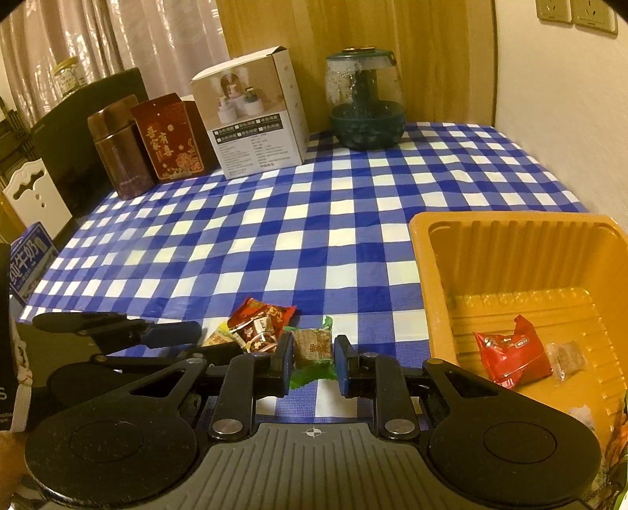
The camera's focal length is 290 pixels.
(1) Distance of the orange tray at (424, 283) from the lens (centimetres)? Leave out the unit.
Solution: 15.4
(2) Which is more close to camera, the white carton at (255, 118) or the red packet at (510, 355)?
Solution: red packet
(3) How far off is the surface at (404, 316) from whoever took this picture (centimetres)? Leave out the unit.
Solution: 21.7
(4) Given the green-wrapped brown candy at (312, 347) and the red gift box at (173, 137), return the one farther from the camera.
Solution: red gift box
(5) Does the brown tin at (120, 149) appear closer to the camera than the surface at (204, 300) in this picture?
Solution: Nope
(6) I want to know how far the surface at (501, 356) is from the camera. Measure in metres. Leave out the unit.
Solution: 0.142
